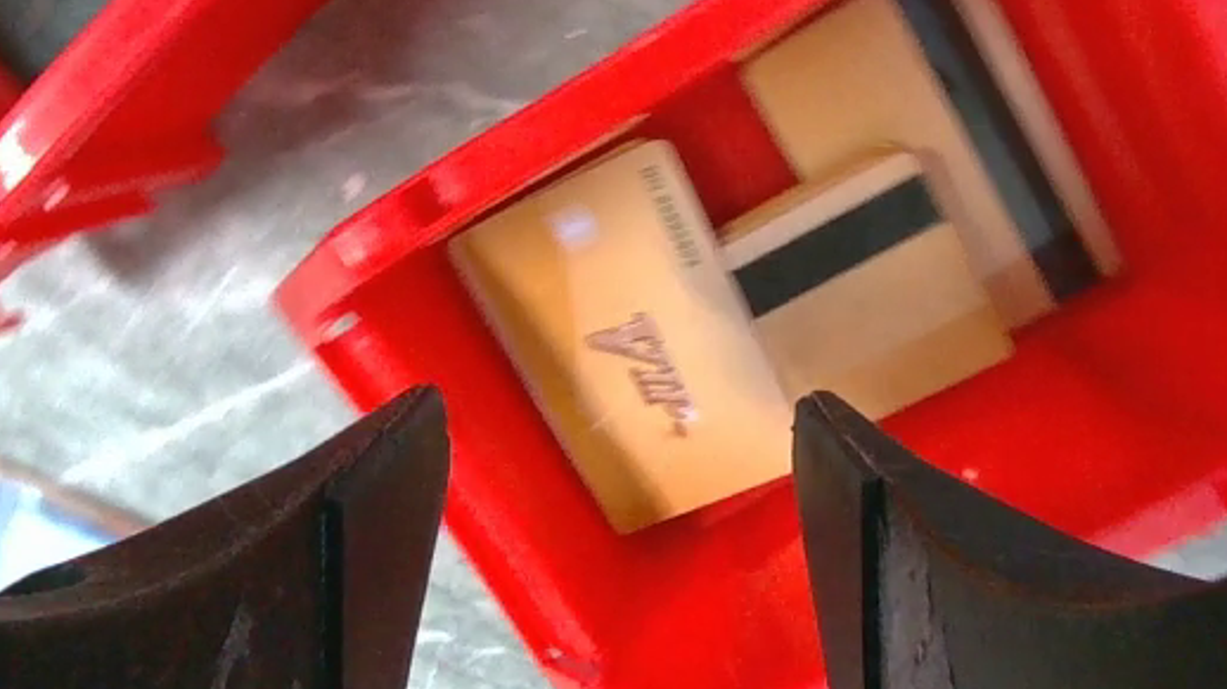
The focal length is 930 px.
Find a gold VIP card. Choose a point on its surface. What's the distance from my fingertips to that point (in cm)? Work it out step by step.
Where the fingertips would meet: at (635, 397), depth ~ 14.9 cm
Gold VIP card: at (607, 297), depth ~ 21.6 cm
Forward = object depth - fingertip depth = 21.6 - 14.9 = 6.7 cm
Right of the fingertips ~ -0.8 cm
Down from the fingertips ~ -1.6 cm
Straight-line distance = sqrt(forward**2 + right**2 + down**2) = sqrt(6.7**2 + (-0.8)**2 + (-1.6)**2) = 6.9 cm
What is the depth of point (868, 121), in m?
0.212
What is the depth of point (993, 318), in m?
0.214
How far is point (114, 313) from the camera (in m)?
0.236
